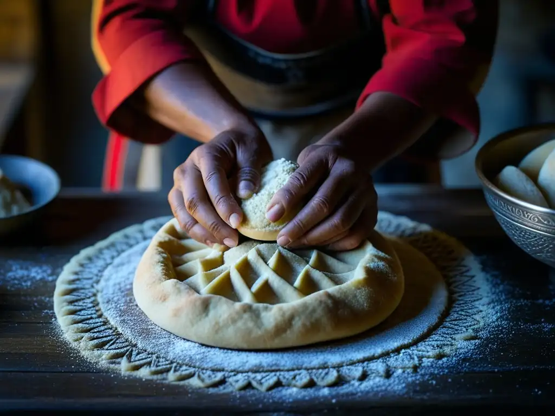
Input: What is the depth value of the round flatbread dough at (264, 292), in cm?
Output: 85.1cm.
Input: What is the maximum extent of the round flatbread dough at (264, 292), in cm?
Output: 25.0cm.
